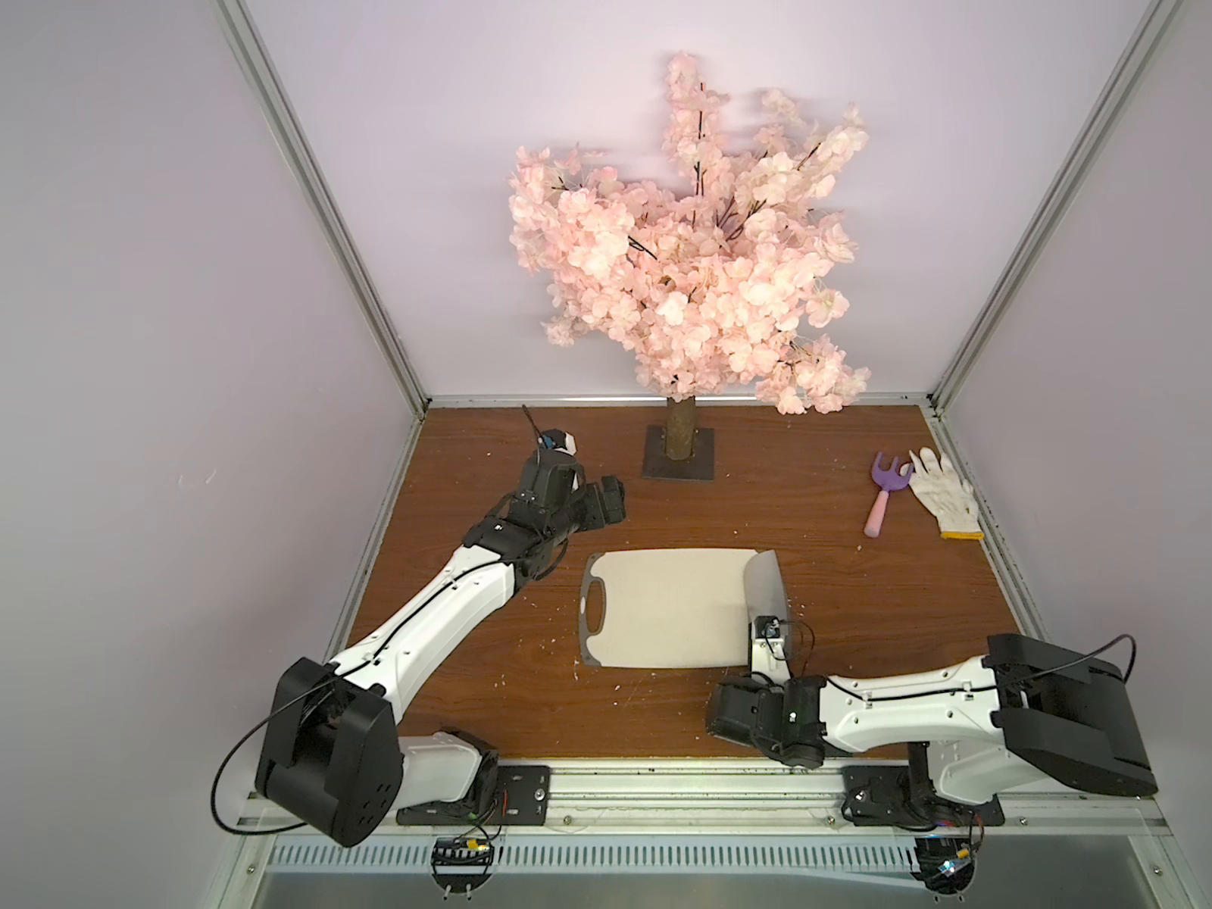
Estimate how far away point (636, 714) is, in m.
0.821
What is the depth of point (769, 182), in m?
0.674
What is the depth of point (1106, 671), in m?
0.463
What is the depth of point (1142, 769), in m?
0.417
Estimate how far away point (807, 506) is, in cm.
105.7
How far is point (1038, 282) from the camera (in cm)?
98.7
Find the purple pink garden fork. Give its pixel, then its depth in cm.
(891, 479), 107.5 cm
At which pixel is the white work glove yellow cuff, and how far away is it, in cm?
(954, 502), 105.4 cm
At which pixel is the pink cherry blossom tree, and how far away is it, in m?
(717, 273), 0.659 m
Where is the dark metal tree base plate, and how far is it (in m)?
(657, 462), 1.125 m
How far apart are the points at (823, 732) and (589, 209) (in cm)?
62.0
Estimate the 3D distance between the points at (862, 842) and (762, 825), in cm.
12.7
